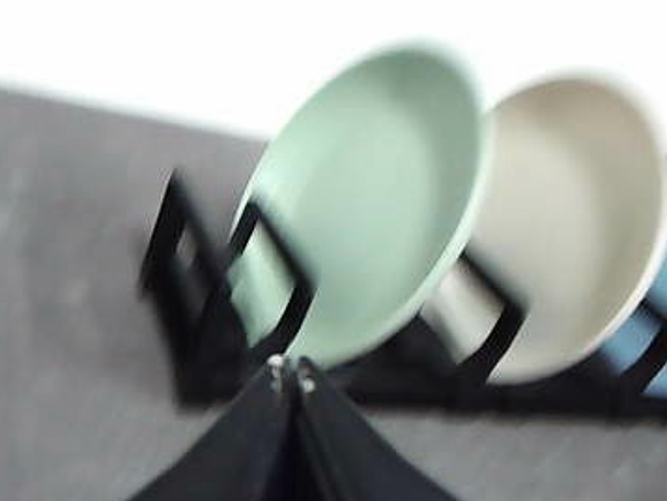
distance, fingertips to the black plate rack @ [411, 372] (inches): 16.4
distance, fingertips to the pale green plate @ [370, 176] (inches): 15.1
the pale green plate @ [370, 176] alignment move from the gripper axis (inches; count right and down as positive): (1.9, 3.4)
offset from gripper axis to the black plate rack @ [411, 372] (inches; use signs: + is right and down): (3.0, 8.3)
